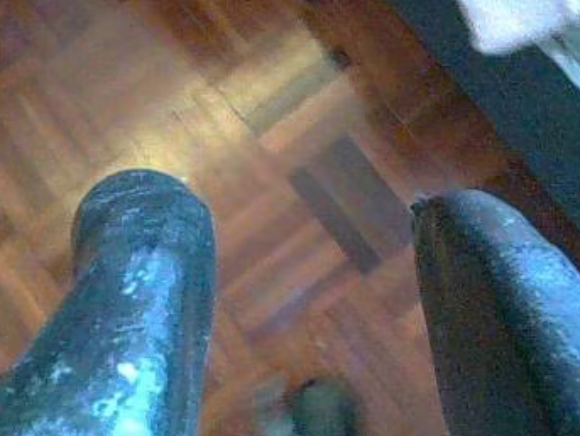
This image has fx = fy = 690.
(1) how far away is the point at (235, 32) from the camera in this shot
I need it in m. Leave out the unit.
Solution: 0.714
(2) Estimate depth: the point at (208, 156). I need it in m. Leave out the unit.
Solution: 0.716
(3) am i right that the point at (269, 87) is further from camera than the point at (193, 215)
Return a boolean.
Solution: true
